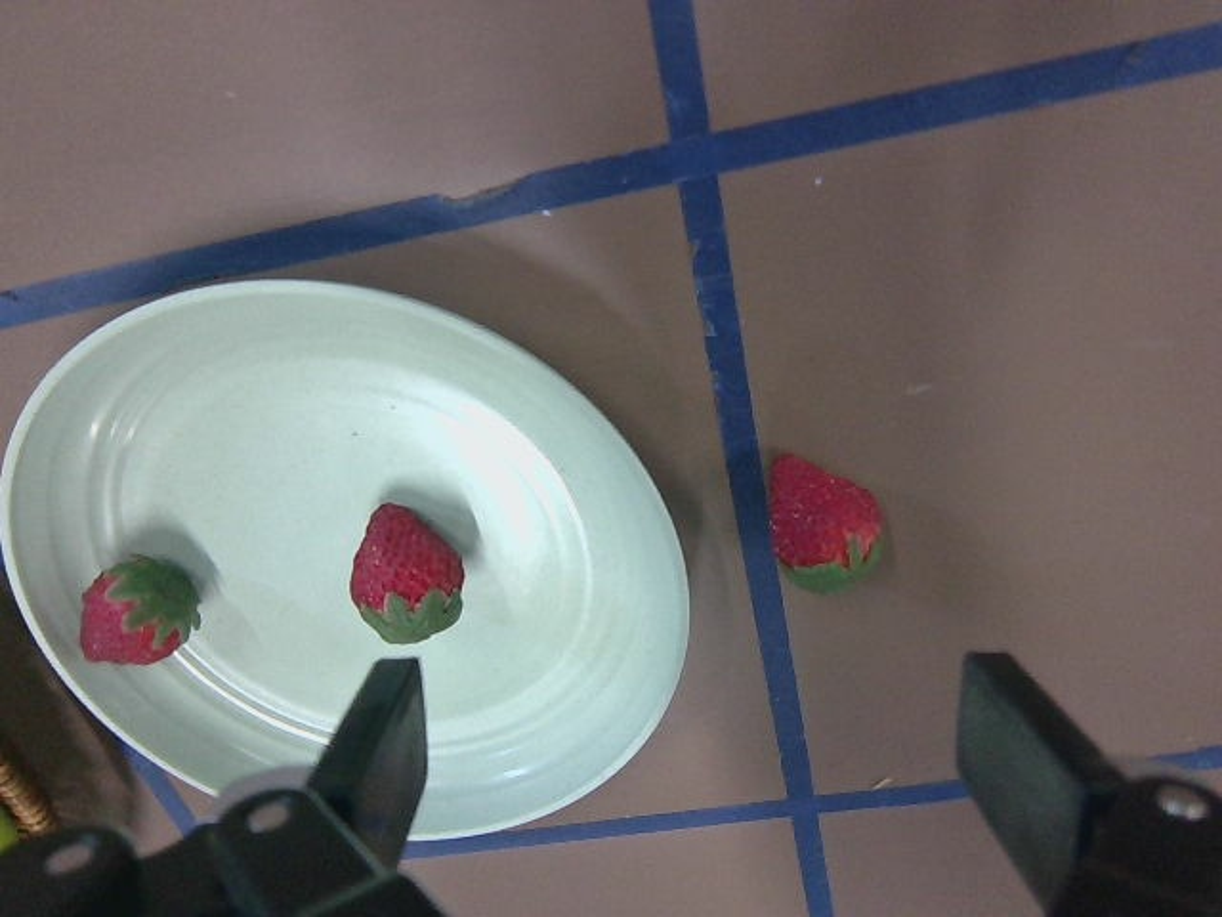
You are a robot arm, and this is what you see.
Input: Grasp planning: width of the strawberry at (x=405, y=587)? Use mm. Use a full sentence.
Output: The strawberry at (x=405, y=587) has a width of 34 mm.
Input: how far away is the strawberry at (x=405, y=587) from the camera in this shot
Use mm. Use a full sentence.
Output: Along the camera's viewing axis, the strawberry at (x=405, y=587) is 242 mm out.
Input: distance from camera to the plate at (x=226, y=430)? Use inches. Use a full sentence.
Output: In this image, the depth of the plate at (x=226, y=430) is roughly 9.8 in.
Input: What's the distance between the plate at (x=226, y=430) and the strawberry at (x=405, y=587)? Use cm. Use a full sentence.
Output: The estimated distance from the strawberry at (x=405, y=587) to the plate at (x=226, y=430) is 6.8 cm.
